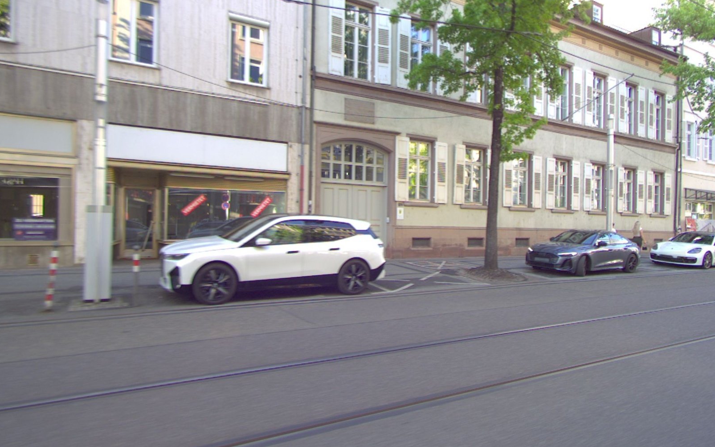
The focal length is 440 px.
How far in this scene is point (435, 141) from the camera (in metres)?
17.6

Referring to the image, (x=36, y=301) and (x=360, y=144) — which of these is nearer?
(x=36, y=301)

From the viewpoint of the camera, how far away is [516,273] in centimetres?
1367

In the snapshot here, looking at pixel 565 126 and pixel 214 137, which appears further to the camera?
pixel 565 126

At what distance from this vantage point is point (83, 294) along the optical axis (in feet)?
25.8

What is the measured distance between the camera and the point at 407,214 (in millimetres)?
16986

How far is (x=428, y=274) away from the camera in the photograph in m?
12.6

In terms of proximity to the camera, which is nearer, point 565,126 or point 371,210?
point 371,210

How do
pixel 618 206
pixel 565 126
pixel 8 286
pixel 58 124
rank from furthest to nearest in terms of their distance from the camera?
pixel 618 206
pixel 565 126
pixel 58 124
pixel 8 286

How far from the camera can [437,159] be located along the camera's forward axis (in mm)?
17617

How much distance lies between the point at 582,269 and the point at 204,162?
12.9 metres

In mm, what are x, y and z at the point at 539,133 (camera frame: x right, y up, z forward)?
(8566, 4093, 20657)

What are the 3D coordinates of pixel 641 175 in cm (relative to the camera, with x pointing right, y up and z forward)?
(1630, 265, 2517)

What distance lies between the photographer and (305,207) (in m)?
14.8

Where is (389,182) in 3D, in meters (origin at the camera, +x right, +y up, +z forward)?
(1.19, 1.49, 16.58)

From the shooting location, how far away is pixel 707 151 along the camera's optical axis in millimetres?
29340

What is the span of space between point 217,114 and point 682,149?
1135 inches

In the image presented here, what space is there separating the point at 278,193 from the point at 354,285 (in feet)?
20.1

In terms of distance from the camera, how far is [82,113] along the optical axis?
1159 cm

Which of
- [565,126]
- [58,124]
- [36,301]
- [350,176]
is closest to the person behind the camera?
[36,301]

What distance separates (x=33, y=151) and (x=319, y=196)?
323 inches

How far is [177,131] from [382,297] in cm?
797

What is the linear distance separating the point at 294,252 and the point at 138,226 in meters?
20.0
